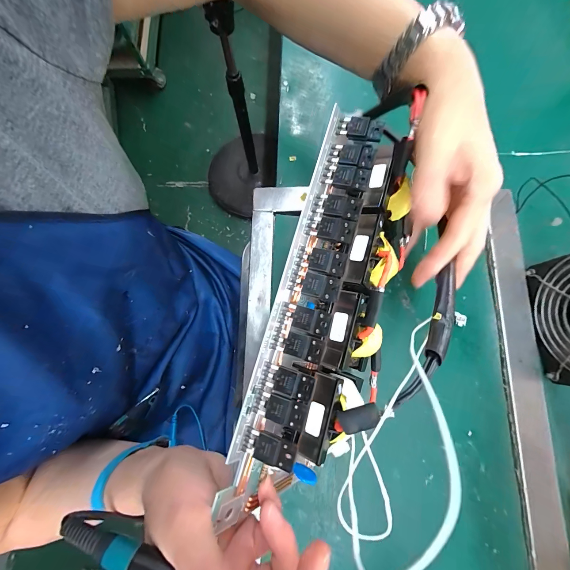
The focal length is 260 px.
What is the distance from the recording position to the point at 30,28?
0.16m

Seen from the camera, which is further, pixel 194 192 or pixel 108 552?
pixel 194 192

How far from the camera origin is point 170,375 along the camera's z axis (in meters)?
0.33

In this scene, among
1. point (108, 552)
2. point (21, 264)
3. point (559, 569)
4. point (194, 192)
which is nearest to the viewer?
point (108, 552)

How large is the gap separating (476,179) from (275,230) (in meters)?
0.19

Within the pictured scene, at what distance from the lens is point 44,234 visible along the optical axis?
170 mm

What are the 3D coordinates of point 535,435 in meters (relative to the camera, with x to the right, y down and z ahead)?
(0.244, 0.146, 0.257)

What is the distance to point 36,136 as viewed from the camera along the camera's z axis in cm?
17.2

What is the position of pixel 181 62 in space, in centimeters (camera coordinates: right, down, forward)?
(-49.0, -105.9, 125.6)

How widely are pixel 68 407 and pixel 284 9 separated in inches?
14.40

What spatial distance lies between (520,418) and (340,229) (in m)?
0.27

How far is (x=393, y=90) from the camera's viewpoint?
21.2 cm

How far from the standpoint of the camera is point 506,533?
0.795 feet

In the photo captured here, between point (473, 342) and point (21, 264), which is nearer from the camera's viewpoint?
point (21, 264)

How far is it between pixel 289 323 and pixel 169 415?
0.825 ft

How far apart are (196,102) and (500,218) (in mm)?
1508

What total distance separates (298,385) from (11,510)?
0.32 m

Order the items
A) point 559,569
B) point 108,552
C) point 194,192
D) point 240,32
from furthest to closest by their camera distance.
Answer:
point 240,32 > point 194,192 > point 559,569 > point 108,552

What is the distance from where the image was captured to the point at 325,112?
1.101 ft

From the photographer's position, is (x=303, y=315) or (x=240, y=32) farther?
(x=240, y=32)

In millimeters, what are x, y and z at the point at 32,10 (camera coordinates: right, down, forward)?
(-148, -160, 155)

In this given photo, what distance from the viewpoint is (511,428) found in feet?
0.84

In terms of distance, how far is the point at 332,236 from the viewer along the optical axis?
175 mm
